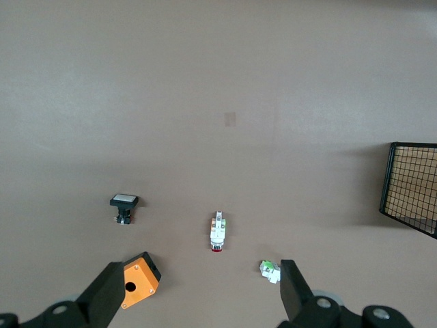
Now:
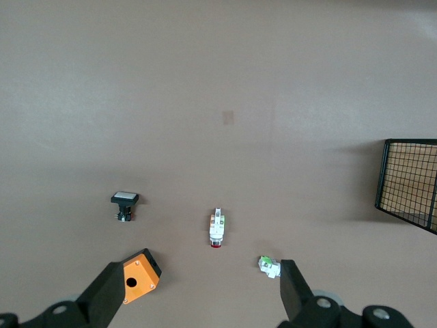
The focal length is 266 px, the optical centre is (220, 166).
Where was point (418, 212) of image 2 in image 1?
[423, 217]
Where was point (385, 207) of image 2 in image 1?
[390, 212]
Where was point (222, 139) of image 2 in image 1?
[223, 141]
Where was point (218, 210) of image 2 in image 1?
[219, 213]
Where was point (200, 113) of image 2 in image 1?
[201, 115]
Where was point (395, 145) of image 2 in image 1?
[401, 148]
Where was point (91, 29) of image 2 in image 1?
[90, 27]
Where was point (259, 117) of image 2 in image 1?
[262, 119]
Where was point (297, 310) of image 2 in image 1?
on the gripper
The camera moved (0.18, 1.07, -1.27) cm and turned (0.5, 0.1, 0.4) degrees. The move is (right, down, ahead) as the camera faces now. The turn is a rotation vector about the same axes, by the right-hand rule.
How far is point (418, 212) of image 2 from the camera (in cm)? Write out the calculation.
Same point in image 1: (423, 217)
Lens distortion: small
With the camera's turn undone = (423, 217) rotated by (-0.5, -0.1, -0.4) degrees = (423, 218)
Shift in y = 218 - 212 = 6 px, too small to triangulate
Depth ≈ 51.7 cm
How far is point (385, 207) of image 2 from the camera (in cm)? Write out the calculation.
Same point in image 1: (390, 212)
Lens distortion: small
With the camera's turn undone = (390, 212) rotated by (-0.5, -0.1, -0.4) degrees = (390, 213)
Shift in y = 213 - 207 = 6 px, too small to triangulate
Depth ≈ 57.4 cm
